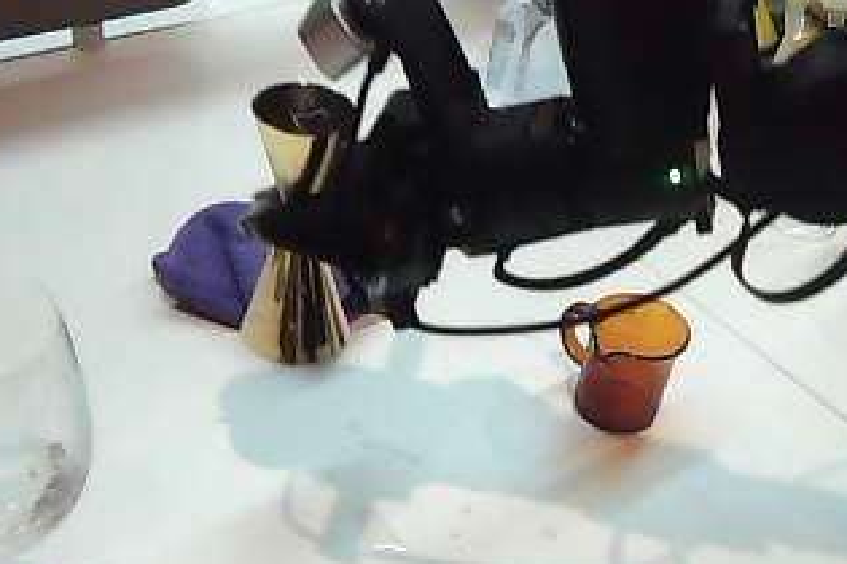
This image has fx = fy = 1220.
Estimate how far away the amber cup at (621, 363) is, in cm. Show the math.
Real span ≈ 5.7 cm
Endpoints: (582, 372), (682, 350)
Span in pixels = √((682 − 582)² + (372 − 350)²) = 102 px
Depth = focal length × real span / span in pixels = 1220 × 5.7 / 102 = 68.2 cm
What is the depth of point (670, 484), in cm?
68.9
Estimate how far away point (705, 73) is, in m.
0.457
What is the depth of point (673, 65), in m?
0.451
